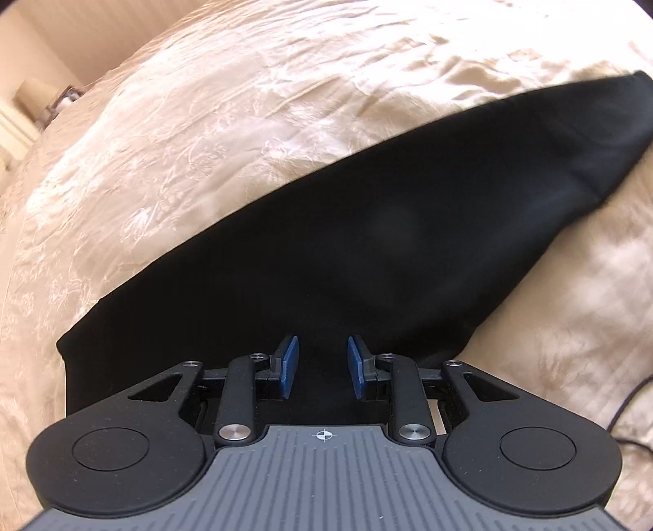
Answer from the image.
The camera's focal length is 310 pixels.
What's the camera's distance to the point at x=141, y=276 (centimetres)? around 23.5cm
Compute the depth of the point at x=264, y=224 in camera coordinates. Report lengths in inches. around 8.5in
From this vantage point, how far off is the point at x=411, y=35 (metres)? around 0.288m
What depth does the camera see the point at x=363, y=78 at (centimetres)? around 26.8cm
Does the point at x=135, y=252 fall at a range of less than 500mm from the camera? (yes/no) yes
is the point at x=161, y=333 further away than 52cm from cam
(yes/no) no
